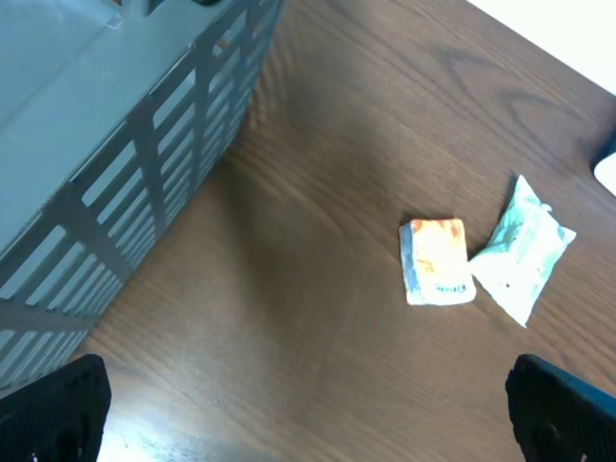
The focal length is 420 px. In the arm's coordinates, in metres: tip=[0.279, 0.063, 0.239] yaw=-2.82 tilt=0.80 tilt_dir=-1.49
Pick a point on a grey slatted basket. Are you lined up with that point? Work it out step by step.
Grey slatted basket: pixel (9, 275)
Going straight down, the gripper lands at: (227, 371)
Gap right in the picture ≈ -0.080 m
Gap up in the picture ≈ 0.028 m
Picture right, in the arm's axes = (cos(yaw), sin(yaw)) = (cos(-2.82), sin(-2.82)) = (-0.949, -0.316)
Picture up, in the arm's axes = (-sin(yaw), cos(yaw)) = (0.316, -0.949)
Move = gap right × picture right + gap up × picture up = -0.080 × (-0.949, -0.316) + 0.028 × (0.316, -0.949) = (0.085, -0.001) m
Target = tip + move = (0.279, 0.063) + (0.085, -0.001) = (0.364, 0.062) m
Length of the move = √(0.085² + (-0.001)²) = 0.085 m
Lined up (within 0.02 m)? 0.085 ≥ 0.02, so no
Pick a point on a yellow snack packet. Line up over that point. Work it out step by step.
Yellow snack packet: pixel (439, 284)
Going straight down, the gripper lands at: (227, 371)
Gap right in the picture ≈ 0.175 m
Gap up in the picture ≈ 0.073 m
Picture right, in the arm's axes = (cos(yaw), sin(yaw)) = (cos(-2.82), sin(-2.82)) = (-0.949, -0.316)
Picture up, in the arm's axes = (-sin(yaw), cos(yaw)) = (0.316, -0.949)
Move = gap right × picture right + gap up × picture up = 0.175 × (-0.949, -0.316) + 0.073 × (0.316, -0.949) = (-0.143, -0.125) m
Target = tip + move = (0.279, 0.063) + (-0.143, -0.125) = (0.136, -0.062) m
Length of the move = √((-0.143)² + (-0.125)²) = 0.190 m
Lined up to begin with (within 0.02 m)? 0.190 ≥ 0.02, so no
